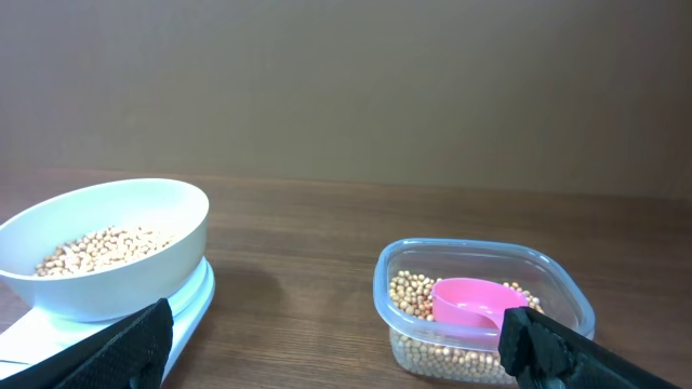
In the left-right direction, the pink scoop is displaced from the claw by 11.5 centimeters to the right.
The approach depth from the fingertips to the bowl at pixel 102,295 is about 12.7 centimeters.
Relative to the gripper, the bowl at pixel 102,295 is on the left.
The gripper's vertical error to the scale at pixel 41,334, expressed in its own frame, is 15.6 centimeters down.
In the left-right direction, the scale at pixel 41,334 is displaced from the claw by 25.2 centimeters to the left.
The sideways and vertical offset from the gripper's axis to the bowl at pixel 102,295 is 17.6 centimeters to the left and 10.2 centimeters down.
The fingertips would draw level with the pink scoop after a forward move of 17.4 centimeters.
